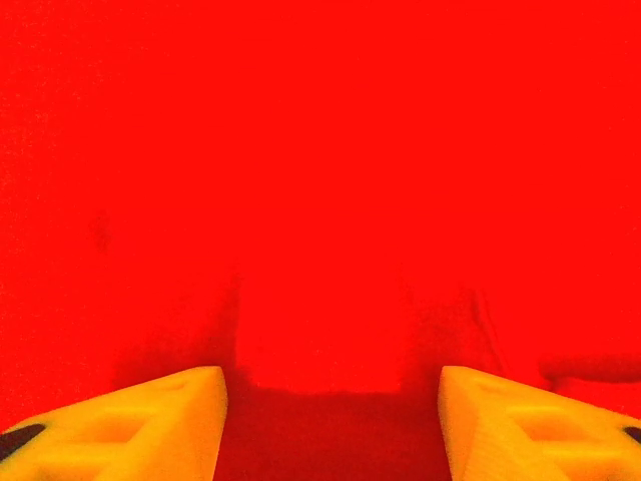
### i need the depth for the surface at (129, 364)
(A) 44.5 cm (B) 20.4 cm (C) 9.3 cm (D) 97.3 cm
(C)

### Which sits closer to the camera, the surface at (447, 49) or the surface at (492, 449), in this frame?
(A) the surface at (447, 49) (B) the surface at (492, 449)
(B)

### From the camera, how far is the surface at (395, 231)?
(A) 1.2 cm (B) 9.4 cm (C) 4.7 cm (D) 2.4 cm
(B)

### what is distance of the surface at (599, 104) to the camera
(A) 14.4 cm (B) 21.8 cm (C) 9.5 cm (D) 6.3 cm
(C)

